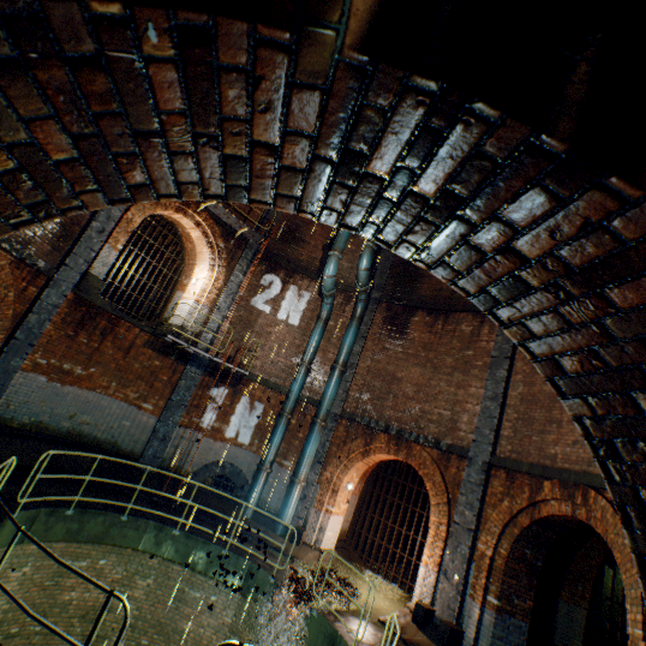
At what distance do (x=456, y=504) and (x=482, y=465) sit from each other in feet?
4.39

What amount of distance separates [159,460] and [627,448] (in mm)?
14450

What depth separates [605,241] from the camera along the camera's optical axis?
3.13ft

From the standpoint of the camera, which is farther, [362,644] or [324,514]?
[324,514]

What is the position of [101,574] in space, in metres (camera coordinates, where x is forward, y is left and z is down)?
(9.77, 5.59, 6.30)

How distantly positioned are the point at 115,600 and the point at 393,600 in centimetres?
852

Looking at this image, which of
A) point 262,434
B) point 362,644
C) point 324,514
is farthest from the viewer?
point 262,434

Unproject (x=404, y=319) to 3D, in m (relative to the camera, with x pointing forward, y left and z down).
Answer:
(15.65, -3.22, -0.15)

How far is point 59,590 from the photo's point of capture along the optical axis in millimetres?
9178

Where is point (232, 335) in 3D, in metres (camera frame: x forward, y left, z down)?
(14.05, 3.37, 0.44)

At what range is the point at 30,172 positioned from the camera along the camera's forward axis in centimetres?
108

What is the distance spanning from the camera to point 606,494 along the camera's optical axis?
821 centimetres

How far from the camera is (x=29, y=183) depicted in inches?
44.0

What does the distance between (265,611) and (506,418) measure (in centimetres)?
830

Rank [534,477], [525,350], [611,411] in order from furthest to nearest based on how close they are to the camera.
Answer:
[534,477], [525,350], [611,411]

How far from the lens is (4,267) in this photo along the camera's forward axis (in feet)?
28.8

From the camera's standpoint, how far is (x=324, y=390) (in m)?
14.9

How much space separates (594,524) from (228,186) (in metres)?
10.1

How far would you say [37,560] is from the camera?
8642 mm

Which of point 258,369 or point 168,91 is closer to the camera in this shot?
point 168,91

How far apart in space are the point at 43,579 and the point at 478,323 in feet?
46.5

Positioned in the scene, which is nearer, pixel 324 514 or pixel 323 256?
pixel 324 514

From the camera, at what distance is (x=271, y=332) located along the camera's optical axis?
15.8 meters
